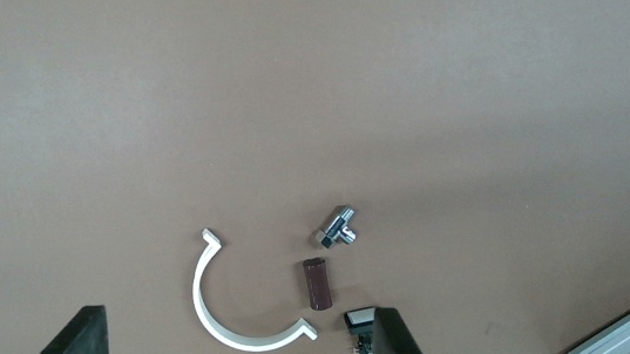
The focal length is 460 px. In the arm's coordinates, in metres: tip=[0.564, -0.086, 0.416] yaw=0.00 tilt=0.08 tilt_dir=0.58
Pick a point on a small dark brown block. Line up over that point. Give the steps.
Small dark brown block: at (317, 284)
Where the gripper would land: (240, 195)
Error right in the picture: about 0.094 m
Error up in the picture: about -0.113 m
Picture right, in the arm's axes = (cos(yaw), sin(yaw)) = (cos(0.00), sin(0.00)) = (1.000, 0.000)
Picture up, in the arm's axes = (-sin(yaw), cos(yaw)) = (0.000, 1.000)
Move = error right * picture right + error up * picture up = 0.094 * (1.000, 0.000) + (-0.113) * (0.000, 1.000) = (0.094, -0.113) m
Target = tip + move = (0.564, -0.086) + (0.094, -0.113) = (0.658, -0.199) m
Distance to move = sqrt(0.094^2 + (-0.113)^2) = 0.147 m
Lined up already (within 0.02 m)? 0.147 >= 0.02, so no
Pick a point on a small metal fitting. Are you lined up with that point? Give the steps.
Small metal fitting: at (339, 228)
Where the gripper would land: (240, 195)
Error right in the picture: about 0.124 m
Error up in the picture: about -0.043 m
Picture right, in the arm's axes = (cos(yaw), sin(yaw)) = (cos(0.00), sin(0.00)) = (1.000, 0.000)
Picture up, in the arm's axes = (-sin(yaw), cos(yaw)) = (0.000, 1.000)
Move = error right * picture right + error up * picture up = 0.124 * (1.000, 0.000) + (-0.043) * (0.000, 1.000) = (0.124, -0.043) m
Target = tip + move = (0.564, -0.086) + (0.124, -0.043) = (0.688, -0.129) m
Distance to move = sqrt(0.124^2 + (-0.043)^2) = 0.131 m
Lined up (within 0.02 m)? 0.131 >= 0.02, so no
